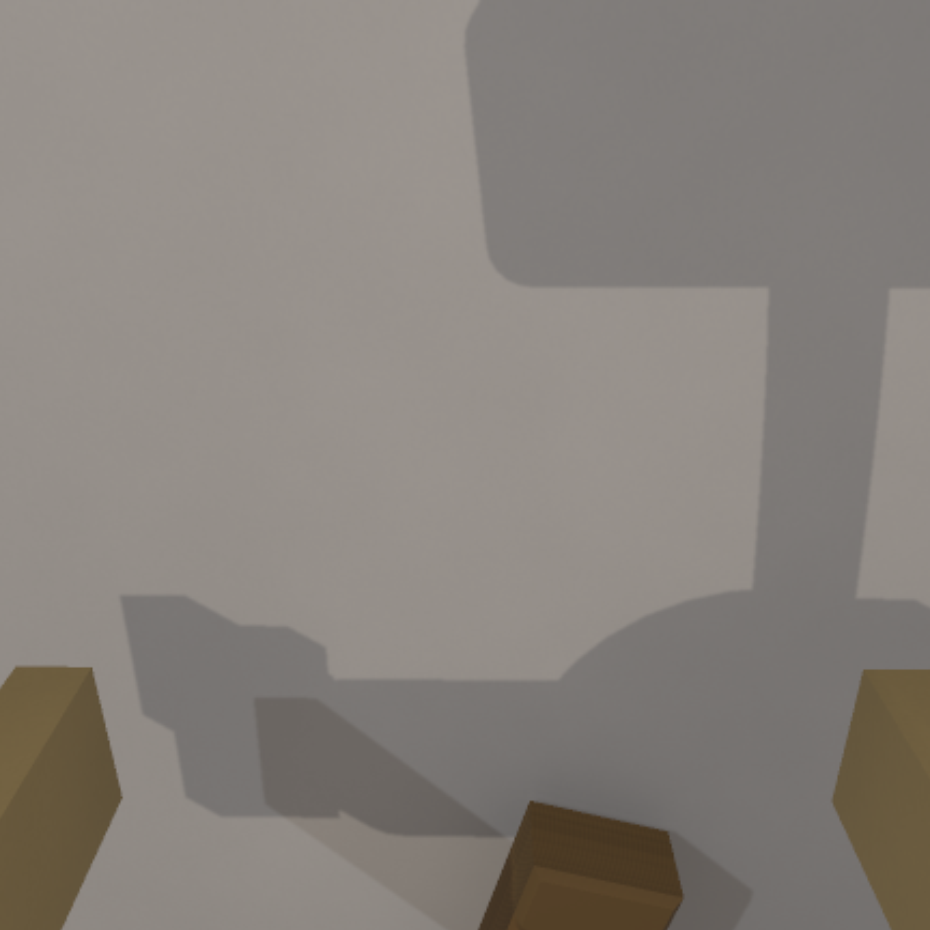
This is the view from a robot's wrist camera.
Along where the gripper points, the separation between its tips and the spot at (498, 1) is 2.3cm.
The distance separating the block at (567, 926) from the fingertips is 4.7cm.
In this image, the spot at (128, 827) sits on the gripper's left.
For a straight-on approach to the spot at (498, 1), shift the end effector 0.2cm to the right and 9.0cm up.
The camera depth at the spot at (128, 827) is 17.0cm.
